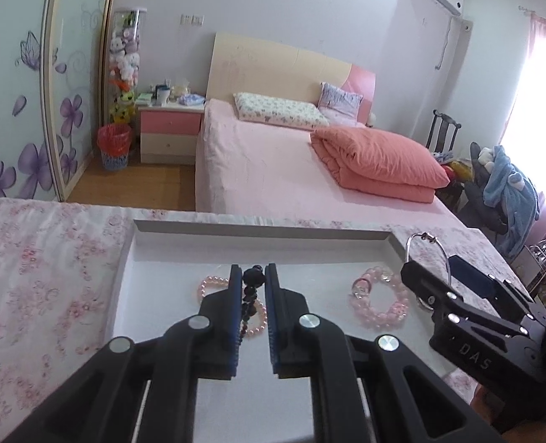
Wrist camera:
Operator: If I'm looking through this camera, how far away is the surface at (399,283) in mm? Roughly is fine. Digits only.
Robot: 288
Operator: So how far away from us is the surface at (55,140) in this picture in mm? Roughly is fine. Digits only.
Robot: 967
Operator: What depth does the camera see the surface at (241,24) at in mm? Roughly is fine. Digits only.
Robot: 1531
